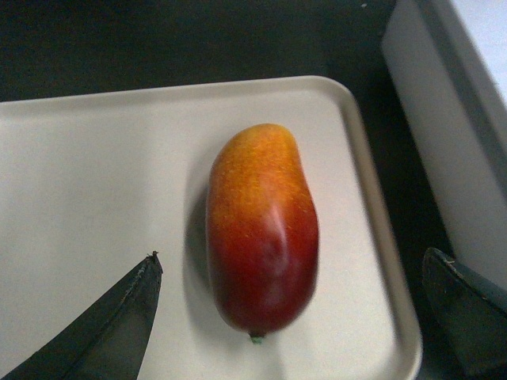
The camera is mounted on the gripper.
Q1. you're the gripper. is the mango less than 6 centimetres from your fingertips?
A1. yes

